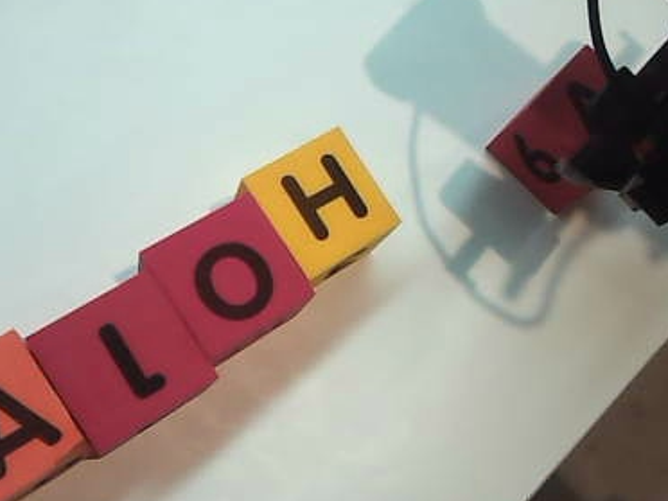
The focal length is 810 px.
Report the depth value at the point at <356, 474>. 363mm.
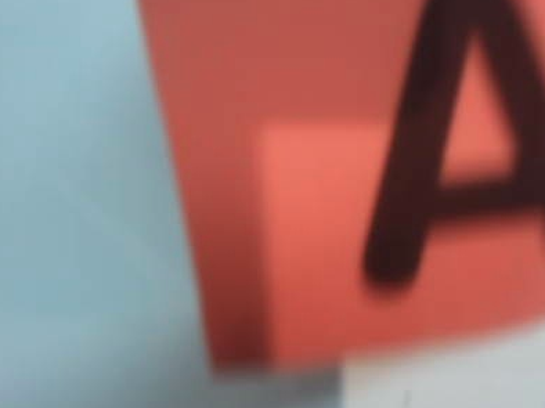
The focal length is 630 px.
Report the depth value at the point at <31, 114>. 121mm.
